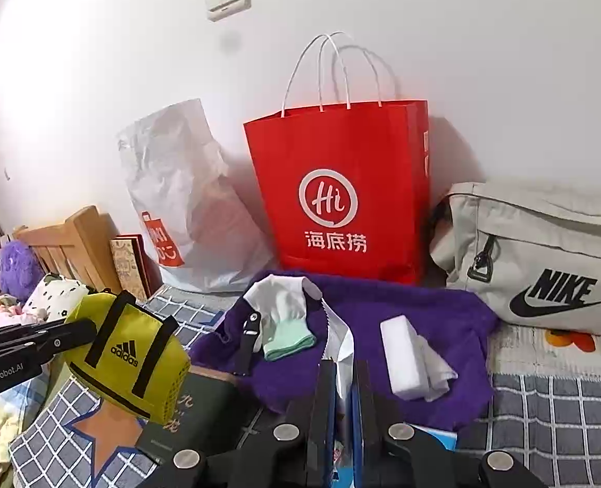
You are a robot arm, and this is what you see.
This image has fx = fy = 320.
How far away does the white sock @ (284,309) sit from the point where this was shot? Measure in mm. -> 442 mm
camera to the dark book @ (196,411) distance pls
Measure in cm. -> 27.6 cm
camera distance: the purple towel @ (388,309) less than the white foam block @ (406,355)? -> no
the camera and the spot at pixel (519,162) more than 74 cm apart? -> no
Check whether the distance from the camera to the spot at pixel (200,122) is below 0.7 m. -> yes
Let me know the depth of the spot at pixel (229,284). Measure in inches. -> 20.5 in
